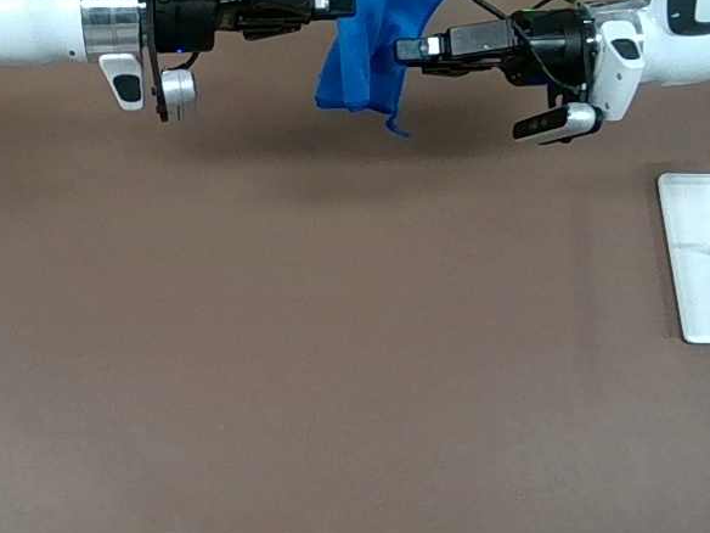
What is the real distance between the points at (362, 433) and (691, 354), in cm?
45.3
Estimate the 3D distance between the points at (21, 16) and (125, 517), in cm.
65.8
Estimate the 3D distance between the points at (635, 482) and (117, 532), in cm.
65.7
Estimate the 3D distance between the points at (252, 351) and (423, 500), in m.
0.286
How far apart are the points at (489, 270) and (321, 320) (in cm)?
24.6
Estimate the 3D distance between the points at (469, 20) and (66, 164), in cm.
66.2
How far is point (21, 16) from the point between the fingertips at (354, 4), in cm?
28.9
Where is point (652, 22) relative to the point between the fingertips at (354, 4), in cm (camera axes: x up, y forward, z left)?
-0.6, 4.7, -29.2
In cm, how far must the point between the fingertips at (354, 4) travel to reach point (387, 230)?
48.1
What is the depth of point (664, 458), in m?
1.012
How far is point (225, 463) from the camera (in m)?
1.021
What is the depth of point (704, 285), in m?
1.087
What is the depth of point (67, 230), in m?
1.139
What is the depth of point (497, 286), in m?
1.095
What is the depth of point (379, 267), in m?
1.106
